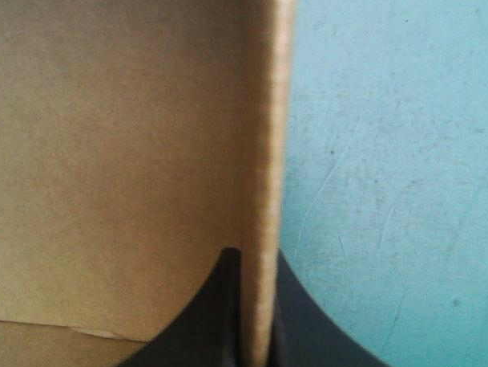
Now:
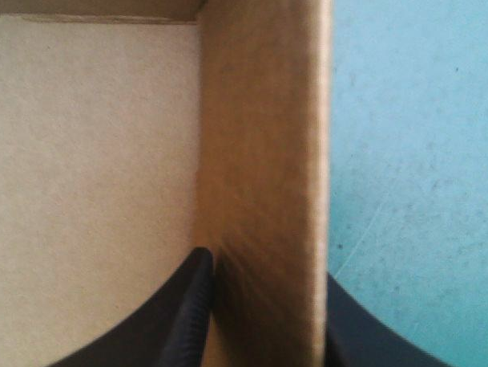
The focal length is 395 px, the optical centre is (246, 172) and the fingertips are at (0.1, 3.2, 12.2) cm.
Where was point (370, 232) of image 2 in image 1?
[354, 140]
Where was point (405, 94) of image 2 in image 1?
[372, 39]
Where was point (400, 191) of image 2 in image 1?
[373, 108]
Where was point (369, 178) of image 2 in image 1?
[351, 100]
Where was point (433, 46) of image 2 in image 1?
[389, 4]
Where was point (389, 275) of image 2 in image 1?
[369, 171]
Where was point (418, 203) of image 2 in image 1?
[387, 117]
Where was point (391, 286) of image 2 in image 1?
[372, 180]
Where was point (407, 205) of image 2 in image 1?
[379, 119]
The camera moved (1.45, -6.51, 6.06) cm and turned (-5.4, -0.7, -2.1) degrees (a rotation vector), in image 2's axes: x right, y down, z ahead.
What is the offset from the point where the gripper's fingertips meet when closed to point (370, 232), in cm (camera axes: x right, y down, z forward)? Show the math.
In image 1: (354, 140)
Lens distortion: small
Corrected for the turn = (354, 140) rotated by (5.4, 0.7, 2.1) degrees = (362, 106)
Shift in y = 106 - 232 = -126 px
Pixels from centre = 106 - 172 = -66 px
Depth = (focal length * move down - pixels from centre * move ahead) / shift = (395 * (-6.51) - (-66) * 6.06) / (-126) = (-2571.45 - (-399.96)) / (-126) = -2171.49 / (-126) = 17.2 cm
Right of the camera = (x - centre x) * depth / focal length = (370 - 246) * 17.2 / 395 = 5.4 cm
Down from the camera = (y - centre y) * depth / focal length = (232 - 172) * 17.2 / 395 = 2.6 cm
Offset = (right, down, depth) - fingertips = (5.4, 2.6, 17.2) - (0.1, 3.2, 12.2) = (5.3, -0.6, 5.0) cm
Between the fingers? no
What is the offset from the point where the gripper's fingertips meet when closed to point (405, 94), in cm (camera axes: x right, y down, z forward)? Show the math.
In image 1: (372, 39)
Lens distortion: small
Corrected for the turn = (372, 39) rotated by (5.4, 0.7, 2.1) degrees = (388, 0)
Shift in y = 0 - 94 = -94 px
Pixels from centre = 0 - 172 = -172 px
Depth = (focal length * move down - pixels from centre * move ahead) / shift = (395 * (-6.51) - (-172) * 6.06) / (-94) = (-2571.45 - (-1042.32)) / (-94) = -1529.13 / (-94) = 16.3 cm
Right of the camera = (x - centre x) * depth / focal length = (405 - 246) * 16.3 / 395 = 6.6 cm
Down from the camera = (y - centre y) * depth / focal length = (94 - 172) * 16.3 / 395 = -3.2 cm
Offset = (right, down, depth) - fingertips = (6.6, -3.2, 16.3) - (0.1, 3.2, 12.2) = (6.5, -6.4, 4.1) cm
Between the fingers? no
